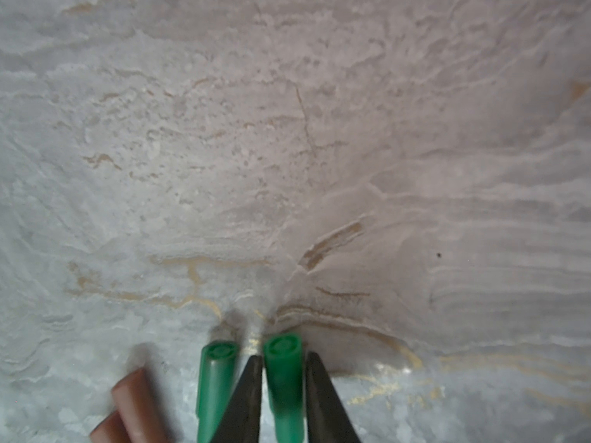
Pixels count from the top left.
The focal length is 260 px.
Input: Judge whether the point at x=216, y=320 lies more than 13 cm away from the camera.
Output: no
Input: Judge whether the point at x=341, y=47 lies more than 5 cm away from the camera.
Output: yes
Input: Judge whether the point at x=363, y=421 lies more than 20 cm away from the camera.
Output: no
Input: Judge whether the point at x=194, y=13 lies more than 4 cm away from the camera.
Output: yes
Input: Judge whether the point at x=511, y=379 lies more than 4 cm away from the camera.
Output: yes
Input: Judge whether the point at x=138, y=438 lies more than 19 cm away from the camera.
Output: no
